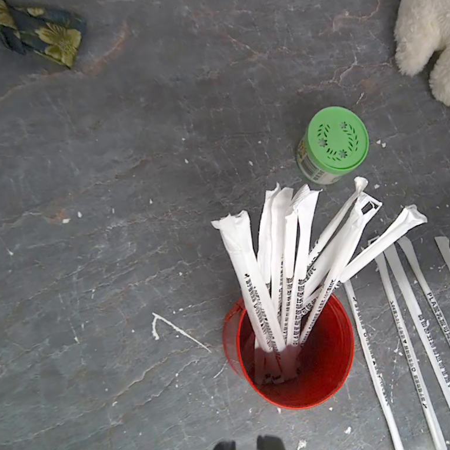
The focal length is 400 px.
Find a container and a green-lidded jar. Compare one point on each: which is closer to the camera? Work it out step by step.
Container: pixel (328, 349), depth ≈ 34.3 cm
Green-lidded jar: pixel (332, 148), depth ≈ 41.4 cm
Comparison: 34.3 < 41.4
Answer: container
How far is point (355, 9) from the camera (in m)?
0.513
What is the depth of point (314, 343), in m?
0.370
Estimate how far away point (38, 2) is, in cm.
44.2
